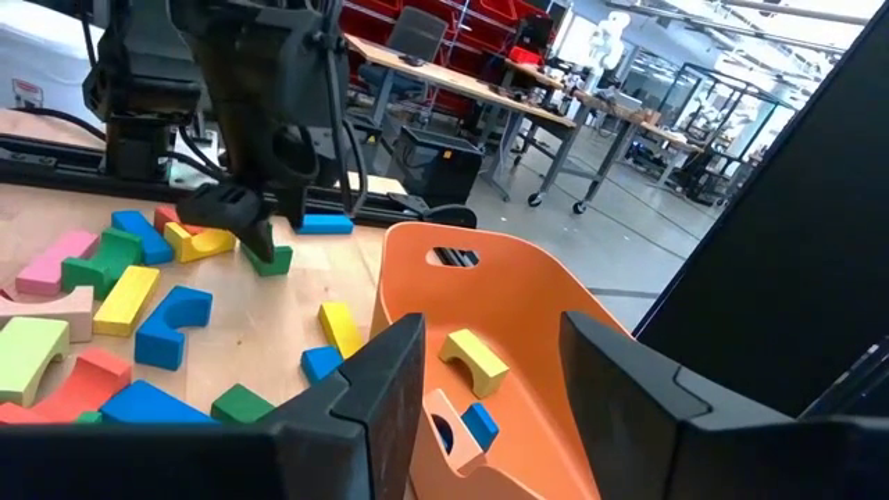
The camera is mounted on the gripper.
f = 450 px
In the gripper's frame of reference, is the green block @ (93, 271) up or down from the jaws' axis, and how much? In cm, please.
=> down by 7.7 cm
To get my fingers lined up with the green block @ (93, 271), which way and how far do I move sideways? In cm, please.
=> left by 28.0 cm
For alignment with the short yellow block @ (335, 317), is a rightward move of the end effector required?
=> no
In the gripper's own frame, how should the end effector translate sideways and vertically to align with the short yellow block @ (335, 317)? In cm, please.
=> left by 11.5 cm / down by 14.7 cm
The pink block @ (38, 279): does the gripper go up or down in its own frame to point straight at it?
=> down
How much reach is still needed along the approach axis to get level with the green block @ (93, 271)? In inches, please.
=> 8.5 in
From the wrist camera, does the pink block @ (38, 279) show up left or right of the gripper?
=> left
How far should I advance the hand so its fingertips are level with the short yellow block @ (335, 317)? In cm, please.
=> 27.2 cm
